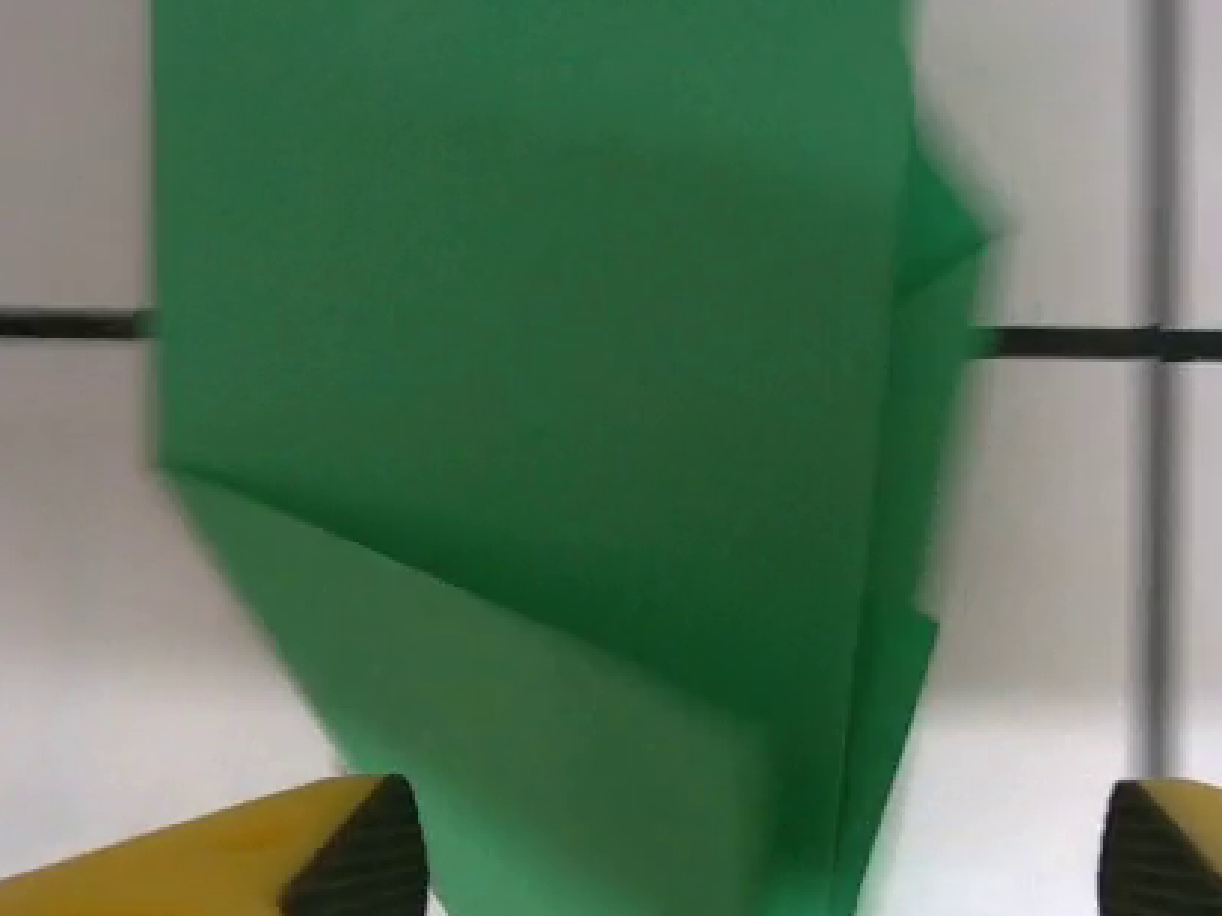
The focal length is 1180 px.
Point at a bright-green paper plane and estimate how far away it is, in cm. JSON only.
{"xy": [567, 247], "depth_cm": 14.7}
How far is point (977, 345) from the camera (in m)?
0.15
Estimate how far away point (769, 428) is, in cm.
14.5
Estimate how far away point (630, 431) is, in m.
0.15
